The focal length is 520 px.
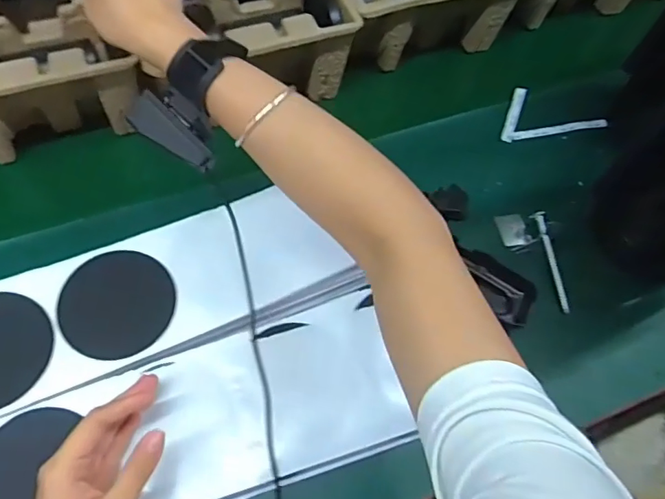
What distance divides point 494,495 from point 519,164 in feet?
1.505

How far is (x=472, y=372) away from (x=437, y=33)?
0.554m

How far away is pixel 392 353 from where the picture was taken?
0.304 metres

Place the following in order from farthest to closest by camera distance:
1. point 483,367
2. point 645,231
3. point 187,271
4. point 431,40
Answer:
point 431,40 → point 645,231 → point 187,271 → point 483,367

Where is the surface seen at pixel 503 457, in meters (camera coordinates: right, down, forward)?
(0.071, 0.087, 0.226)

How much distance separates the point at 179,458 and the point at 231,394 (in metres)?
0.062

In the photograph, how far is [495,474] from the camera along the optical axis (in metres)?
0.223

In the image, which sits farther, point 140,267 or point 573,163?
point 573,163

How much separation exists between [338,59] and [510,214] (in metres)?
0.247

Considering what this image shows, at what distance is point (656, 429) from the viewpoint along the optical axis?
32.30 inches

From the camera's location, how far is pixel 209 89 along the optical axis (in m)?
0.360

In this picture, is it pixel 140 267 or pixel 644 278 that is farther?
pixel 644 278

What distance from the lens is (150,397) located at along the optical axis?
368 millimetres

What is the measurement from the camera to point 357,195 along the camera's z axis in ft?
1.072

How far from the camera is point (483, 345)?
286 millimetres

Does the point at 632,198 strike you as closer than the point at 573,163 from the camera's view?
Yes

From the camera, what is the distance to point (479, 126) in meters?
0.623

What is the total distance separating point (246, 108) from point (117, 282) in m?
0.193

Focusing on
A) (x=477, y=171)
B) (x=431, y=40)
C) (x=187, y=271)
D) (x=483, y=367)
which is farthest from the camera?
(x=431, y=40)

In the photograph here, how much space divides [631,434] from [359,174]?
30.07 inches

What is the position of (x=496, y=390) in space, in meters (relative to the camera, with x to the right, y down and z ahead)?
(0.075, 0.065, 0.247)

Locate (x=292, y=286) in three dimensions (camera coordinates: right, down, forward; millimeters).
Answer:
(-34, 32, 441)

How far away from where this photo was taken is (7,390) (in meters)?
0.384
